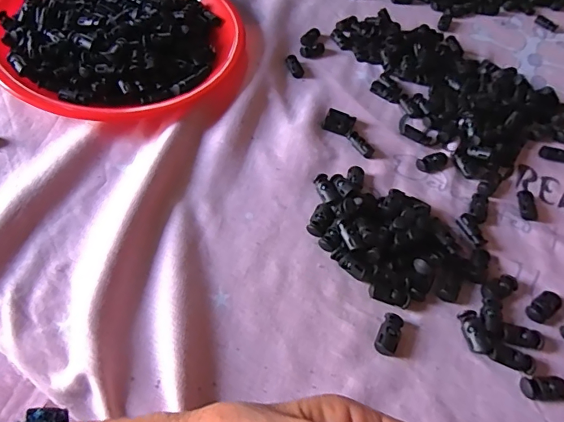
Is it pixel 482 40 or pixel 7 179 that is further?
pixel 482 40

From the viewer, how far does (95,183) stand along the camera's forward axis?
13.46 inches

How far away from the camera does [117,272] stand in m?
0.300

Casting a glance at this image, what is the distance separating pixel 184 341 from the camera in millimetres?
290

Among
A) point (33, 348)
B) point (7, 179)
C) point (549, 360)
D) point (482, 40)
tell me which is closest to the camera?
point (33, 348)

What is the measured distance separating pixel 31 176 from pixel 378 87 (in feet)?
1.126

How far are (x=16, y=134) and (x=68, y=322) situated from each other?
0.570 ft

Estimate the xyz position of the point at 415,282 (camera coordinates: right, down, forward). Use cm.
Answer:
(9.5, 5.0, 35.8)

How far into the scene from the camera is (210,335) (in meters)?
0.304

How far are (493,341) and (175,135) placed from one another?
27.9 centimetres

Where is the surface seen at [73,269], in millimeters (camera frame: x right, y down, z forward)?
(-148, 42, 303)

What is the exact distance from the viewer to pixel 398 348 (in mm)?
336

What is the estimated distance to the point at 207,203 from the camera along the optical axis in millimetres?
357

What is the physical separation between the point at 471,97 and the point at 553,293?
7.97 inches

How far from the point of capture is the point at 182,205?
350 mm

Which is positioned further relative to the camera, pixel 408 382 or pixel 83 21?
pixel 83 21

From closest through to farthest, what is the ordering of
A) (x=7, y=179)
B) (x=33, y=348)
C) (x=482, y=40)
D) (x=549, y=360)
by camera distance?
(x=33, y=348) → (x=7, y=179) → (x=549, y=360) → (x=482, y=40)

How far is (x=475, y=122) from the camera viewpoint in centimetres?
45.6

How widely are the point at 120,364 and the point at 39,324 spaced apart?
0.060 metres

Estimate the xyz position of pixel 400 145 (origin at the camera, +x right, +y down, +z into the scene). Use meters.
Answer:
(0.109, -0.064, 0.436)

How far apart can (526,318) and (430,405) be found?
0.351 ft

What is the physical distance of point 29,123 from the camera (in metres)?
0.355

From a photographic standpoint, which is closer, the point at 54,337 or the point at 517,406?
the point at 54,337
